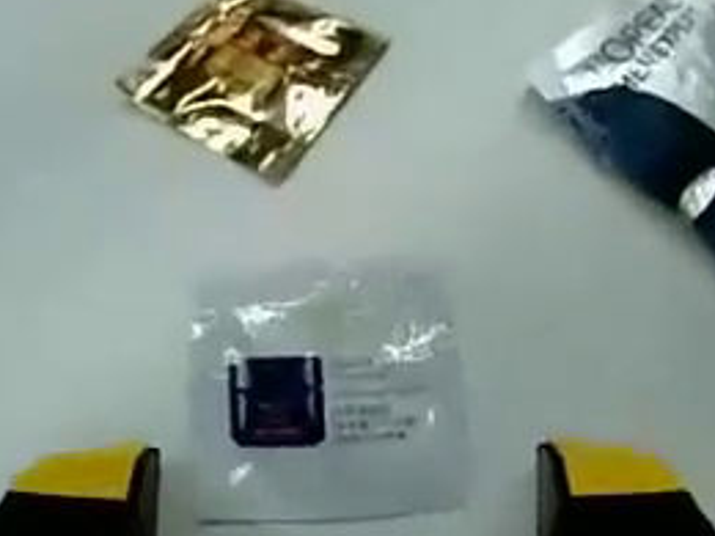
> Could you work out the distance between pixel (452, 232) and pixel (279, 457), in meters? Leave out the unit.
0.074
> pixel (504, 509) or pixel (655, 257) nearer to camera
pixel (504, 509)
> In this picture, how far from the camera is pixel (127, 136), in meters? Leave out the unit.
0.166
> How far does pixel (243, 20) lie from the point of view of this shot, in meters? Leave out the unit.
0.182
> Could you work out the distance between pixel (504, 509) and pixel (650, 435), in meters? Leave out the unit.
0.043
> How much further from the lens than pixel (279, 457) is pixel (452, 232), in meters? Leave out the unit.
0.021
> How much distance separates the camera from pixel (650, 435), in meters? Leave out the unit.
0.136
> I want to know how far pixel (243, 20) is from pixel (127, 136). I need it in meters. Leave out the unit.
0.057
